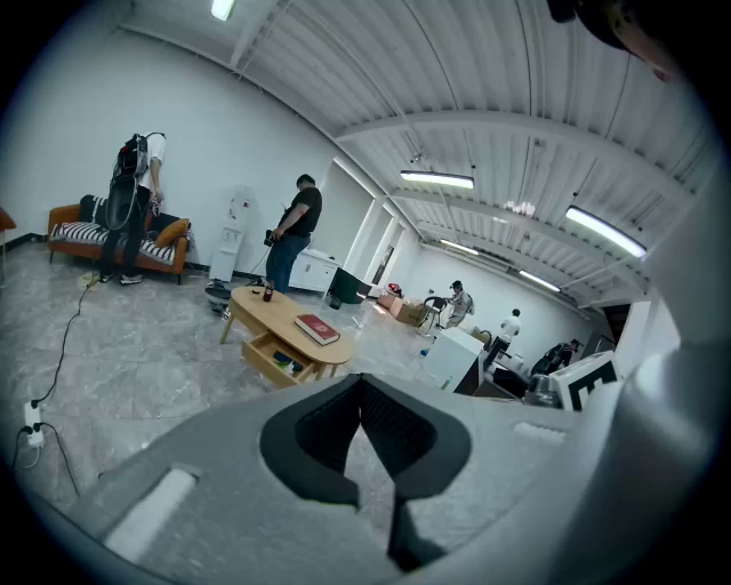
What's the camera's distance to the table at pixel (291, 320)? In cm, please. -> Approximately 113.1 cm.
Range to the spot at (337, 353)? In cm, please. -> I'd estimate 100.8 cm.
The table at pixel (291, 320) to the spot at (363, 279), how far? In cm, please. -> approx 405.2 cm
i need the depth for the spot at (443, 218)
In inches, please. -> That's 167.4 in.
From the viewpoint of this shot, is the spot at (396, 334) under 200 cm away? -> No
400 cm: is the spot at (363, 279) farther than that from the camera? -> Yes
